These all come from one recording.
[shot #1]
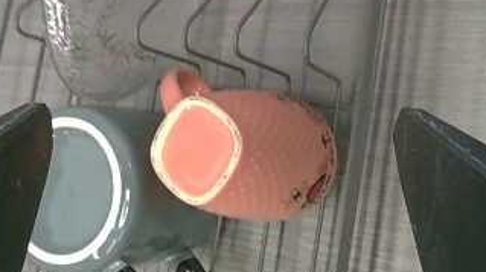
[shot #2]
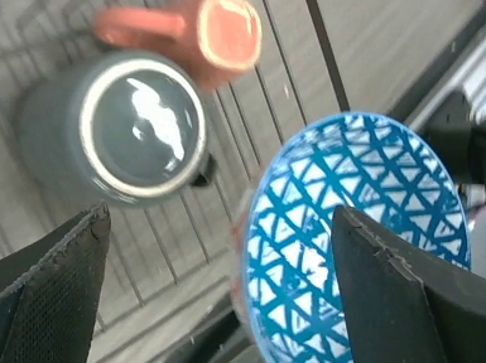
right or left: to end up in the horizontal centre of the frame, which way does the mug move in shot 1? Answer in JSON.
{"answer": "right"}
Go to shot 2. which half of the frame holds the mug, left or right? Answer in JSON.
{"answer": "left"}
